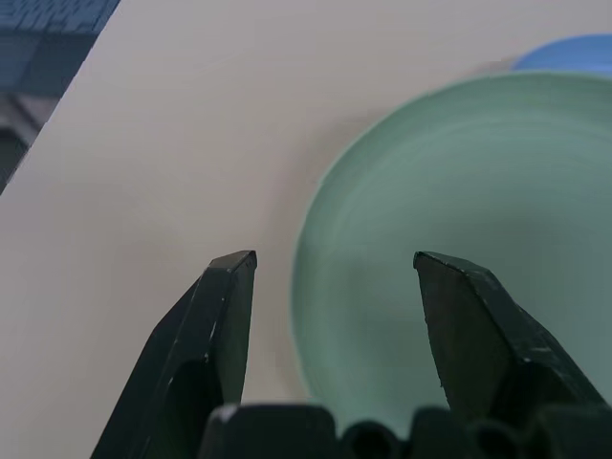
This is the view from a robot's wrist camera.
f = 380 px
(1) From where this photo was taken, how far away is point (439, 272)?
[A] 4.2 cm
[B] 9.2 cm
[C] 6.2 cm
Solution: B
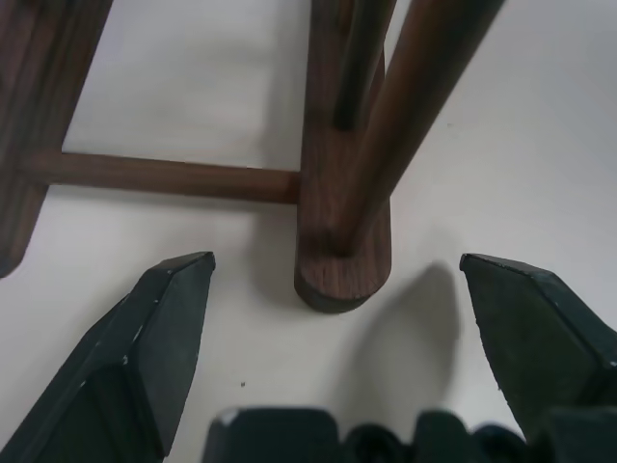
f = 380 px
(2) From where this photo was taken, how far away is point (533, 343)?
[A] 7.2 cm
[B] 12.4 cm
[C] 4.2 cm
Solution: A
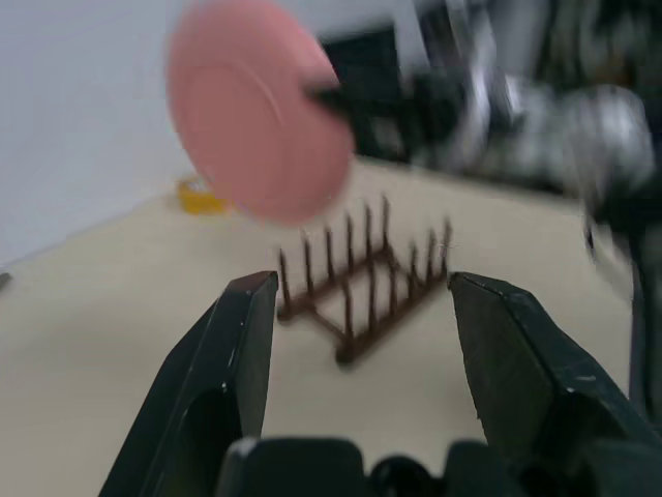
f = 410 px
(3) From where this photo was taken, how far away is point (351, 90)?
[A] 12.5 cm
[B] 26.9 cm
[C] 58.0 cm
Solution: B
